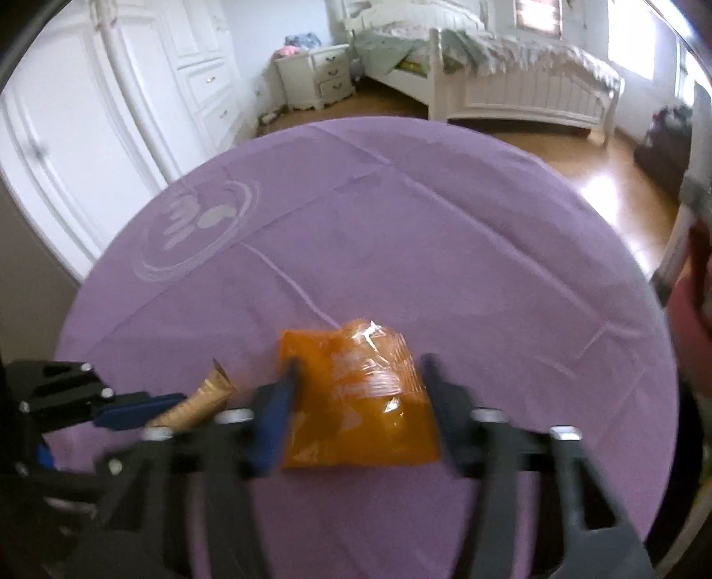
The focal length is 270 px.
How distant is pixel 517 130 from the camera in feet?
4.775

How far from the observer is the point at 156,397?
115 millimetres

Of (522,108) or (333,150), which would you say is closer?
(333,150)

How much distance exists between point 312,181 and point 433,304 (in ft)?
0.550

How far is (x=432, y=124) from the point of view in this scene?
0.910ft

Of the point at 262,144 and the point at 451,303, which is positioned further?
the point at 262,144

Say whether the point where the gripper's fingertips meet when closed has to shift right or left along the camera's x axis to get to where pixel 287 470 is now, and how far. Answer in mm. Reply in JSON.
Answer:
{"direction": "left", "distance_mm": 34}

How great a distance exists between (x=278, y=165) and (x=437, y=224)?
19.2cm

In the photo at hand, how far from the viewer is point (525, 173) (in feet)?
0.673

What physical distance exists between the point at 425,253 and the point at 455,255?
20 mm

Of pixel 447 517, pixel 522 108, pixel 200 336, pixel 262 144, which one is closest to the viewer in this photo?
pixel 447 517

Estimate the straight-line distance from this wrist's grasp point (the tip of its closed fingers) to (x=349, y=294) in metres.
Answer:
0.051

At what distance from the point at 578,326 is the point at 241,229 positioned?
259 millimetres

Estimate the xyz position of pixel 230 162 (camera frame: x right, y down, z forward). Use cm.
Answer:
(-16.6, -17.5, 29.8)

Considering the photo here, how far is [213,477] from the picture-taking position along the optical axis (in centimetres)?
5.0

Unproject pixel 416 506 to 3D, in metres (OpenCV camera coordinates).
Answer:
(0.025, 0.090, 0.092)

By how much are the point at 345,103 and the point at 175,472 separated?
2.726 metres

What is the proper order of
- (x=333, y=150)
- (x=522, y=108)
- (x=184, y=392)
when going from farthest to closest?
(x=522, y=108) → (x=333, y=150) → (x=184, y=392)

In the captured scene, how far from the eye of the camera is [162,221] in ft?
0.832

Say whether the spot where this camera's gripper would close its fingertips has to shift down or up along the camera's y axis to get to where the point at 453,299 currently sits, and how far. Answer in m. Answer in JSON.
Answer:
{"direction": "up", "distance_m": 0.035}

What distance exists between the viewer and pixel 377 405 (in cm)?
9.8

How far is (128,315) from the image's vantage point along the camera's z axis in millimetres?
182

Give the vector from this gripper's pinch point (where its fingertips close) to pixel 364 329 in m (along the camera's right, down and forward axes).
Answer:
(0.001, -0.022, -0.009)

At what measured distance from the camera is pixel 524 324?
0.434 feet

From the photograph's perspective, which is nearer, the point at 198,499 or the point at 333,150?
the point at 198,499

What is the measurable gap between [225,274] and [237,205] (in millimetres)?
91

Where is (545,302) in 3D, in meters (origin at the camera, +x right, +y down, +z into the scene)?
(0.111, 0.003, 0.136)
